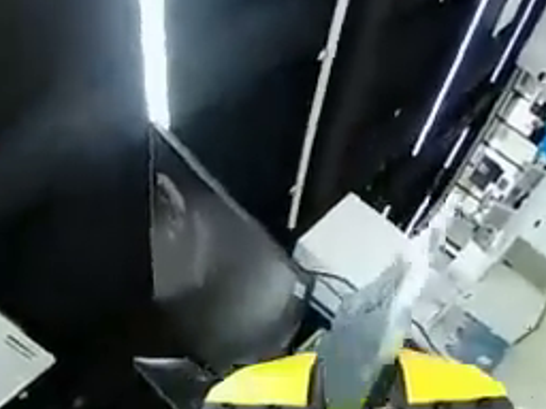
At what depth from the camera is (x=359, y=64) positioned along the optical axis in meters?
3.585

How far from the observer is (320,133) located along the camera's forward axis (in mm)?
3946

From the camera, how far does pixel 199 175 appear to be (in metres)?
0.621

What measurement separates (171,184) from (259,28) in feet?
7.203

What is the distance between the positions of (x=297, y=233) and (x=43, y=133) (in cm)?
343.9

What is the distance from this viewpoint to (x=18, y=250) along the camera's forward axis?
7.570 feet

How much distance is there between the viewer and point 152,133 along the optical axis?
2.212ft

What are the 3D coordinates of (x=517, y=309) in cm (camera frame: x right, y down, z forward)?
(201.1, 94.6, 331.7)

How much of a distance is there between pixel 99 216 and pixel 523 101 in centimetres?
478.4

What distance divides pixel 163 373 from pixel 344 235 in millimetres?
3729

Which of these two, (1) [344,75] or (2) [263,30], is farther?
(1) [344,75]

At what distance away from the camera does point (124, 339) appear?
3551 mm

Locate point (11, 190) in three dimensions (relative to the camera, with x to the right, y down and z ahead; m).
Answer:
(-1.381, -0.036, 2.069)

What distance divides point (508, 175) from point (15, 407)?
5.785 metres

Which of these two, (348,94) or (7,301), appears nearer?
(7,301)

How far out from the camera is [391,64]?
12.855 feet

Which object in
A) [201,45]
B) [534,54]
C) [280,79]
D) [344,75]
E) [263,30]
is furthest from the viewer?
[534,54]

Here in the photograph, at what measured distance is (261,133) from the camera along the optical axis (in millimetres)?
3411

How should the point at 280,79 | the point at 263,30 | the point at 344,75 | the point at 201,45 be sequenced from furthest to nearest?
the point at 344,75 > the point at 280,79 > the point at 263,30 > the point at 201,45

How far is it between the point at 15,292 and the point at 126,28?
5.663 feet

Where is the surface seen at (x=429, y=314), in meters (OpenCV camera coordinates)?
(1.494, 1.106, 4.122)

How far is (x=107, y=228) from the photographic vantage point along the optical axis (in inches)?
107.72

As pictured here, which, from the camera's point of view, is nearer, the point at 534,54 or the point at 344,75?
the point at 344,75
